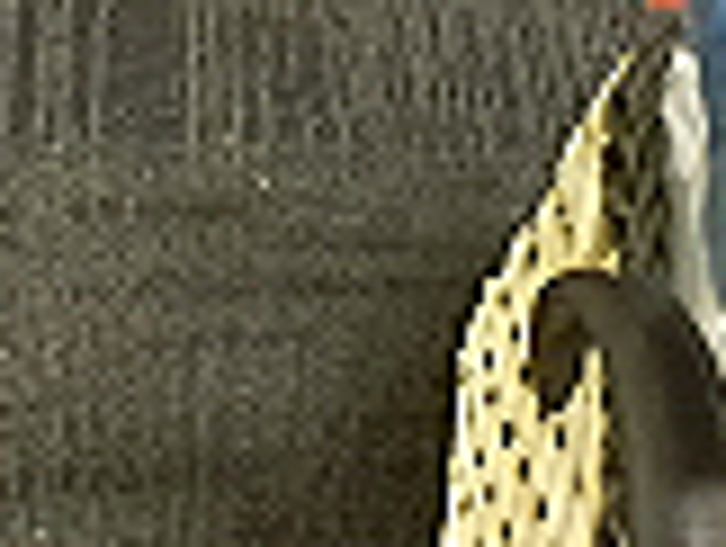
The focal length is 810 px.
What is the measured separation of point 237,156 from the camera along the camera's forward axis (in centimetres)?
36.1

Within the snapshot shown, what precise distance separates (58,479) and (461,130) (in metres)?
0.227

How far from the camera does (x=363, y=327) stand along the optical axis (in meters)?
0.330

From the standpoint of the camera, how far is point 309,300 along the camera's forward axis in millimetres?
333

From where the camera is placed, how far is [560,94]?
0.404 m

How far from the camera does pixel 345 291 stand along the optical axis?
0.337 m

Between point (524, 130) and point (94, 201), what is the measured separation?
0.638ft

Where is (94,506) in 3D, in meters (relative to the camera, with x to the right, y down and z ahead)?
(-0.092, 0.081, 0.287)

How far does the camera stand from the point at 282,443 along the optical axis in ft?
0.997

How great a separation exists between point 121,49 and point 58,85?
32 mm

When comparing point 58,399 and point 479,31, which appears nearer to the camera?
point 58,399

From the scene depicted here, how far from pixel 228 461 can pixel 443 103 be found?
0.645 ft

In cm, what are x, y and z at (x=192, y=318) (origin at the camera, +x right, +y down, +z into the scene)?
(-6.4, 1.8, 32.3)

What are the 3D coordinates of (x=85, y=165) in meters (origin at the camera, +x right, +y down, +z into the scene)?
(-0.110, -0.042, 0.349)

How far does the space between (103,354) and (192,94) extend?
126 millimetres

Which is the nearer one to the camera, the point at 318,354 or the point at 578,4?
the point at 318,354

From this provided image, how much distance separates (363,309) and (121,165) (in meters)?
0.115

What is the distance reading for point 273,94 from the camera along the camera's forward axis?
380mm

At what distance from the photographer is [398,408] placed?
1.035 ft

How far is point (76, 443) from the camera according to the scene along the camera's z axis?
29.6 centimetres
